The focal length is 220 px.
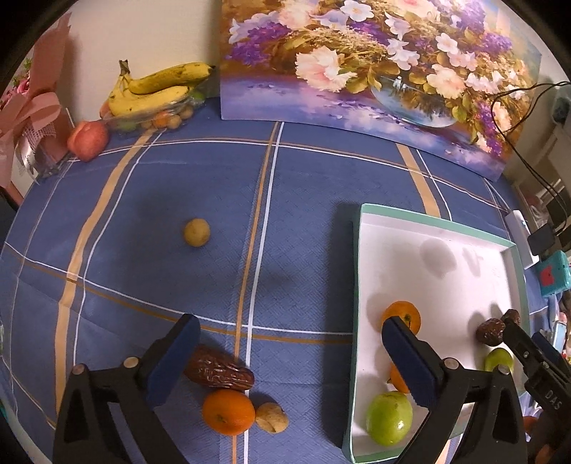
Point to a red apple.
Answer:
[87,140]

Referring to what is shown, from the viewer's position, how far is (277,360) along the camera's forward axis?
161 mm

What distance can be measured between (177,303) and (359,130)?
34.3cm

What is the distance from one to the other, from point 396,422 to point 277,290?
0.150 meters

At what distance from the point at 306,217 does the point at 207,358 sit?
6.22 inches

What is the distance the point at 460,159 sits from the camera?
0.299 metres

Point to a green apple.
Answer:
[389,418]

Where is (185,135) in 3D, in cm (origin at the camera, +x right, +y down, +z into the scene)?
(-15.7, -17.5, 27.2)

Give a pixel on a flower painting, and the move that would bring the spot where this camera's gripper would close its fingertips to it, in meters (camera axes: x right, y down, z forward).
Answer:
(375, 71), offset (0.125, -0.292, 0.087)

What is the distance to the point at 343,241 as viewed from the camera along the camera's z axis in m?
0.211

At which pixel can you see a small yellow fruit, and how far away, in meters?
[196,232], 0.185 meters

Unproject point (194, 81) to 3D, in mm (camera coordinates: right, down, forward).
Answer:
(-149, -267, 244)

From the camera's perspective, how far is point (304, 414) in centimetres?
14.2

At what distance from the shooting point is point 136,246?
0.191 m

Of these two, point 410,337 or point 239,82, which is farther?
point 239,82

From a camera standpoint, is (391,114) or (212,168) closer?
(212,168)

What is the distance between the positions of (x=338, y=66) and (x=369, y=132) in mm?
120

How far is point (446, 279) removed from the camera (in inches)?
7.83

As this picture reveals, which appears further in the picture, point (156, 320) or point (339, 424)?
point (156, 320)

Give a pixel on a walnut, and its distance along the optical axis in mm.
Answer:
(271, 418), 124 mm

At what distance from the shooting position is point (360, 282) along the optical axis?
192 millimetres

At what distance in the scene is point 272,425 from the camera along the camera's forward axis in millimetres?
121

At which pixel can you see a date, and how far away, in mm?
(220, 371), 133 mm
